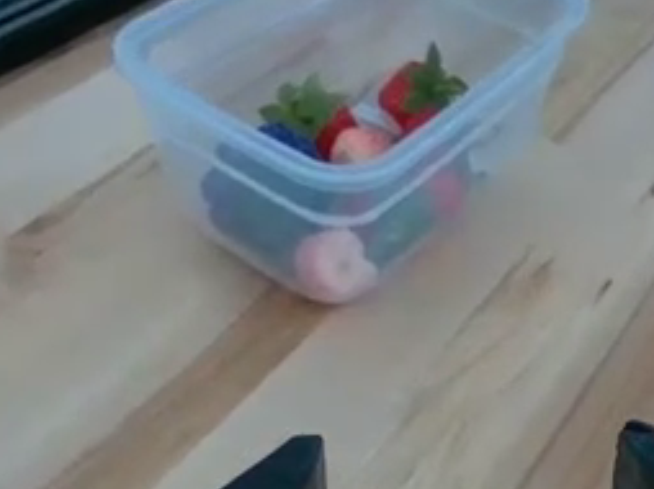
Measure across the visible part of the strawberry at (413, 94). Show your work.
True size ≈ 3.2 cm
Edges: (389, 112), (445, 71)
Size in the image = sqrt((445 - 389)^2 + (112 - 71)^2) = 69 px
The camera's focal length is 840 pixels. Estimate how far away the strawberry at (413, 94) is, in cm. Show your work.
Depth = focal length * true size / size in the image = 840 * 3.2 / 69 = 39.0 cm
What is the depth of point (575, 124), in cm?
42.8
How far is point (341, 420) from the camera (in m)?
0.298
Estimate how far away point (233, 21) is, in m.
0.335
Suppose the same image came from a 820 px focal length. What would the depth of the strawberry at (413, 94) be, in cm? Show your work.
Depth = focal length * true size / size in the image = 820 * 3.2 / 69 = 38.0 cm
